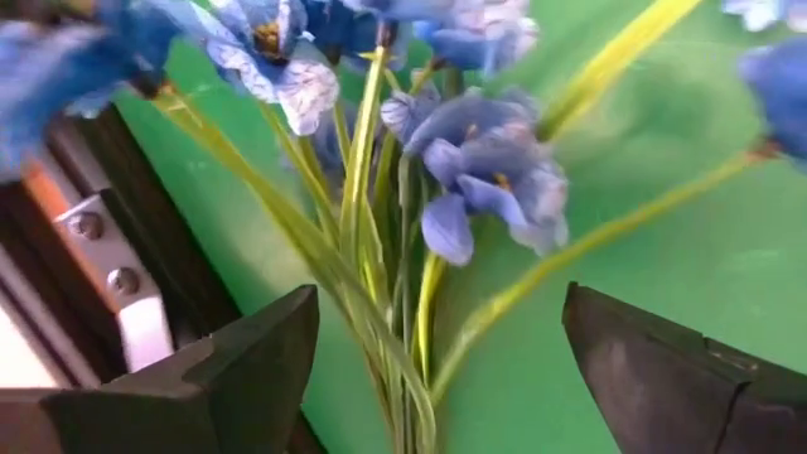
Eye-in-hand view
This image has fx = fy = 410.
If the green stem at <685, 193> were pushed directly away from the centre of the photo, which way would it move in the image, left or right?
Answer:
Right.
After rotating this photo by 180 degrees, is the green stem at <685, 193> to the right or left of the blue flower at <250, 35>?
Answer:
Left.
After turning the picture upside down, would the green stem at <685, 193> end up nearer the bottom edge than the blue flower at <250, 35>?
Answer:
No.
